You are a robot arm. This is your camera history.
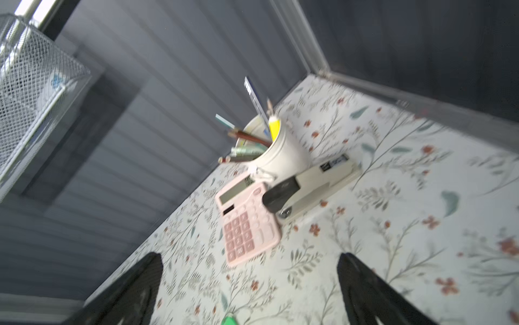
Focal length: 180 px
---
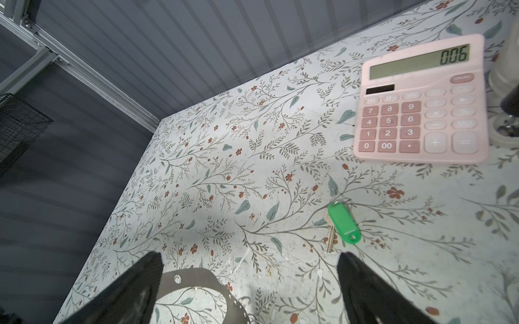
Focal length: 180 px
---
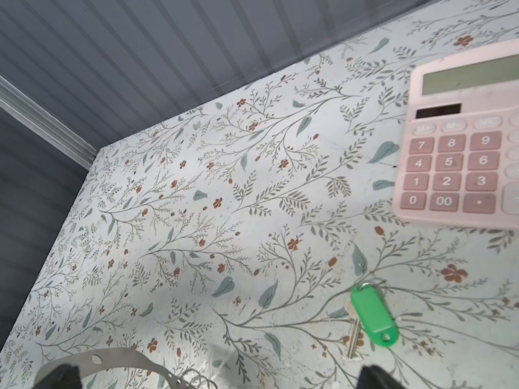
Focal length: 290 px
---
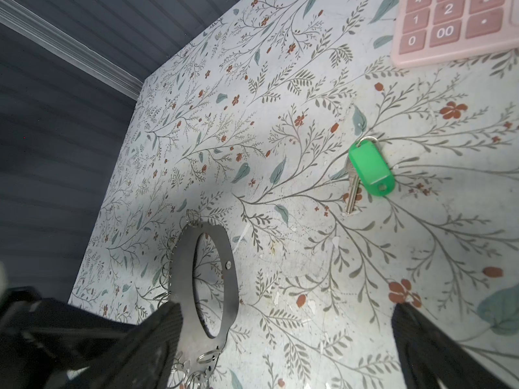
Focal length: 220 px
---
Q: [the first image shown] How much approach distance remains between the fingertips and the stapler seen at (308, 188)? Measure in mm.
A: 159
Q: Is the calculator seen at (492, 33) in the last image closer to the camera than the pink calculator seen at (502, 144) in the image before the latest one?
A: yes
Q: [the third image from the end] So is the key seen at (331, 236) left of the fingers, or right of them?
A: right
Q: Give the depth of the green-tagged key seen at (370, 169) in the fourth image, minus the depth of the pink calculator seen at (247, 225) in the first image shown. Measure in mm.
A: -164
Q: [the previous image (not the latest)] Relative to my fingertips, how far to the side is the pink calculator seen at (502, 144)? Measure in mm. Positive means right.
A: +225
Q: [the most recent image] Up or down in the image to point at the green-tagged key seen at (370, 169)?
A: up
